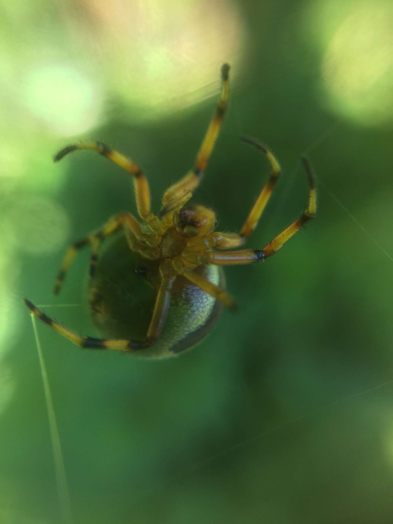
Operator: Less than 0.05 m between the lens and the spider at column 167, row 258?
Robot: yep
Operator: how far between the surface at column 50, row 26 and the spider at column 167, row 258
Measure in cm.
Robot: 2.1
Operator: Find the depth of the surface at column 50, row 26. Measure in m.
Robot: 0.039
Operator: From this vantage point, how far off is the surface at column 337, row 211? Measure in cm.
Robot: 4.4
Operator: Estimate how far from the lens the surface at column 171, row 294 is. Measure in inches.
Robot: 1.4
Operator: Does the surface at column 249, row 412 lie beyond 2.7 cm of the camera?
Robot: yep
